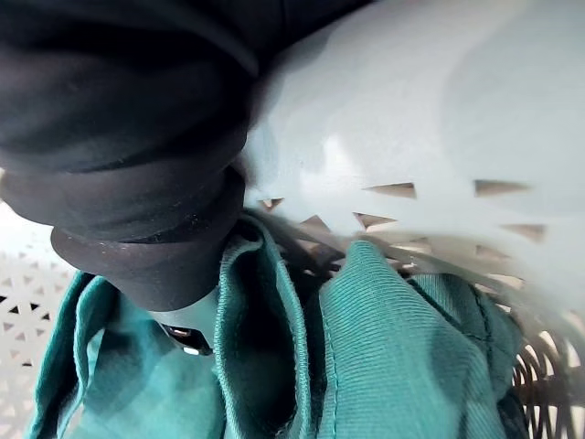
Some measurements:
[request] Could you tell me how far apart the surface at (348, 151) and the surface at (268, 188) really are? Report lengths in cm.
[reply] 2.6 cm or so.
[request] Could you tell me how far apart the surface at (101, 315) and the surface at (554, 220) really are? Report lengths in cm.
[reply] 13.9 cm or so.
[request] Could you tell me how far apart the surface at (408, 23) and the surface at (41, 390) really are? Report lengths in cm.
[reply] 18.0 cm or so.
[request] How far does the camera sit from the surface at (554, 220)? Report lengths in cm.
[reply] Roughly 4.7 cm.
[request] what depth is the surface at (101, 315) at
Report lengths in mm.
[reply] 111 mm.
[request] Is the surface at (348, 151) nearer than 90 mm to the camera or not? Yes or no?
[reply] Yes.
